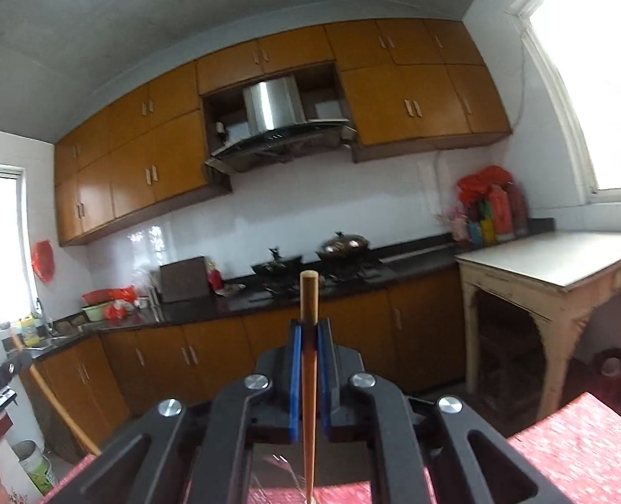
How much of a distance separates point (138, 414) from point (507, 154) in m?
3.247

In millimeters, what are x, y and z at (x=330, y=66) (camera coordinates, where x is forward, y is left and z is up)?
(1495, -125, 1176)

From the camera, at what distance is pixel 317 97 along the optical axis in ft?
5.961

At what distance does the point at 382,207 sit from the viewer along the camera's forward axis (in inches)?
72.51

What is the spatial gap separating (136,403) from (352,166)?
226.6 cm

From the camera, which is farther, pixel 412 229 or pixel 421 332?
pixel 412 229

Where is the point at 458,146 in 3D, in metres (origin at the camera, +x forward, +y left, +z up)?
(1.707, -1.052, 0.760)

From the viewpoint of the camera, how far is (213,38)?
1.474m

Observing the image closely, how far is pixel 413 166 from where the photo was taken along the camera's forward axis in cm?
180.8

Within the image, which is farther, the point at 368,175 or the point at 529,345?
the point at 368,175

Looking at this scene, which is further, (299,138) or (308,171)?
(308,171)

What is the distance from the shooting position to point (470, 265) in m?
1.112

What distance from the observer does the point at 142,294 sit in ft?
6.273

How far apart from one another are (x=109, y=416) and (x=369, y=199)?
234.8 cm

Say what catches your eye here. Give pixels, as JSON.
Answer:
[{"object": "red tablecloth", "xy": [584, 454]}, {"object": "pale side table", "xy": [557, 262]}]

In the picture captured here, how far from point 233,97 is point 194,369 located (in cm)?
173.7

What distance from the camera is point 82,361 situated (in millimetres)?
1227

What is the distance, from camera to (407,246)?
1.830 m
